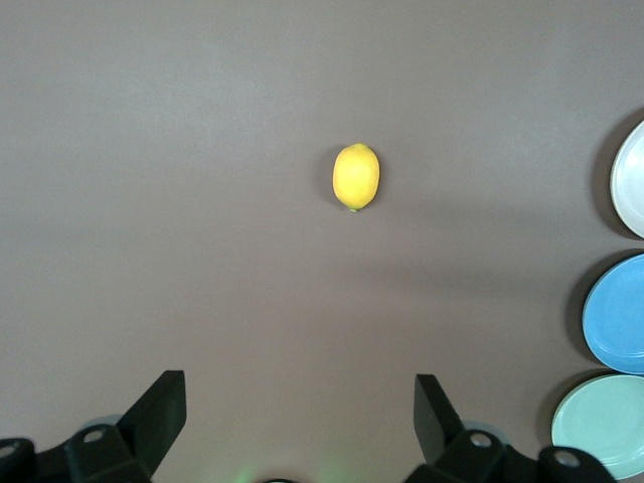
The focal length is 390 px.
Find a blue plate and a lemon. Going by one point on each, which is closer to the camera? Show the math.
Blue plate: pixel (614, 311), depth ≈ 59.4 cm
Lemon: pixel (356, 170), depth ≈ 50.8 cm
Compare the depths: 50.8 < 59.4
Answer: lemon
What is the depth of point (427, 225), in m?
0.579
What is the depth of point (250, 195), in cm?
57.6
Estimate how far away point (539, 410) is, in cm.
64.7
